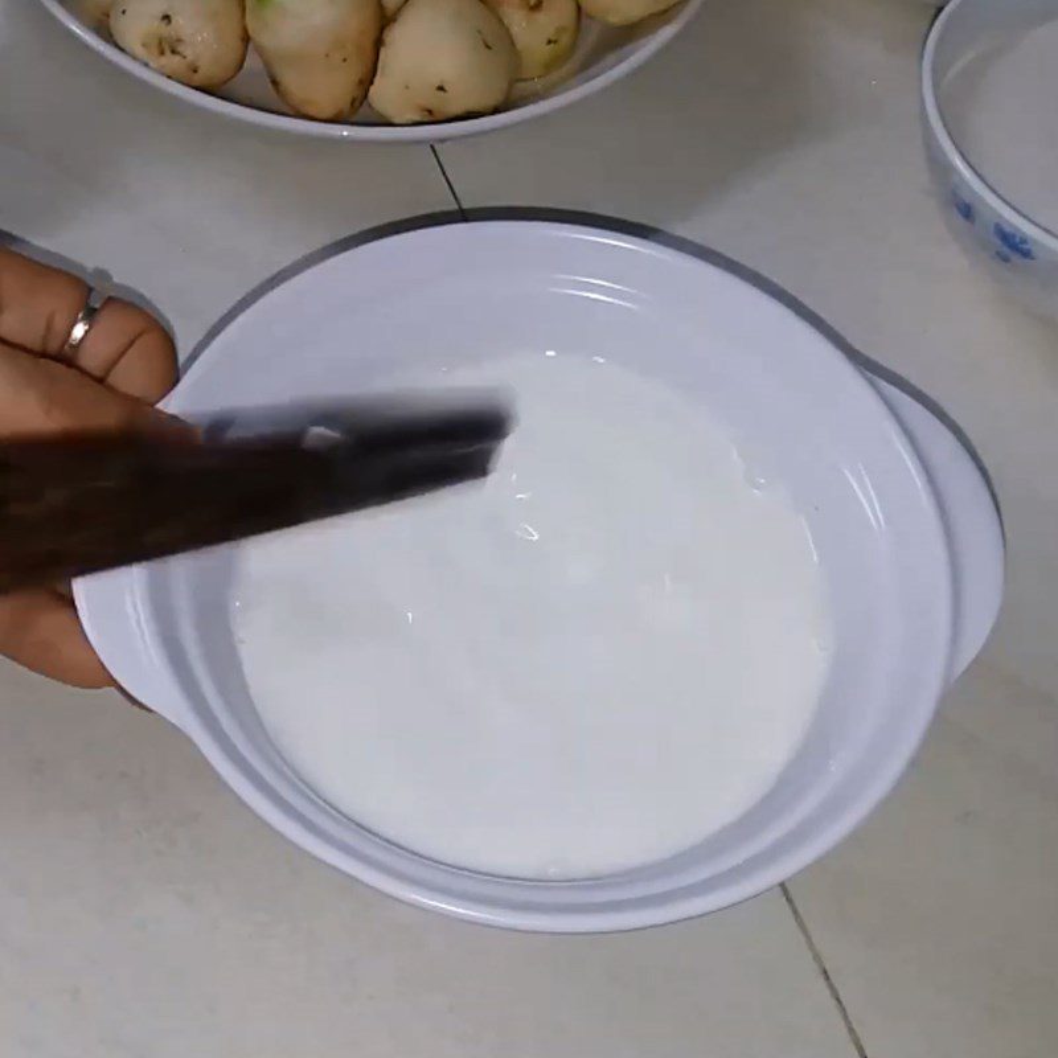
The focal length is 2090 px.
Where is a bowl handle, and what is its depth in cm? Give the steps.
Pixel: (958, 521)
Edges: (899, 389), (987, 638)
Size in the image = sqrt((987 - 899)^2 + (638 - 389)^2) = 264 px
Real size: about 6.1 cm
Distance from the camera = focal length * real size / size in the image = 2090 * 6.1 / 264 = 48.3 cm
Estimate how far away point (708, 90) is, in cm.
58.1
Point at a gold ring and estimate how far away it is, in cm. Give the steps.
Pixel: (83, 322)
Edges: (66, 353), (98, 291)
Size in the image = sqrt((98 - 66)^2 + (353 - 291)^2) = 70 px
Real size: about 1.8 cm
Distance from the camera = focal length * real size / size in the image = 2090 * 1.8 / 70 = 53.7 cm
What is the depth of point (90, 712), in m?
0.516
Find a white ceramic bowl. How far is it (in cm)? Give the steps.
Pixel: (664, 335)
Edges: (76, 586), (995, 579)
Size in the image = sqrt((995 - 76)^2 + (586 - 579)^2) = 919 px
Real size: about 21.6 cm
Distance from the camera = focal length * real size / size in the image = 2090 * 21.6 / 919 = 49.1 cm
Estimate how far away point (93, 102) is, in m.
0.570
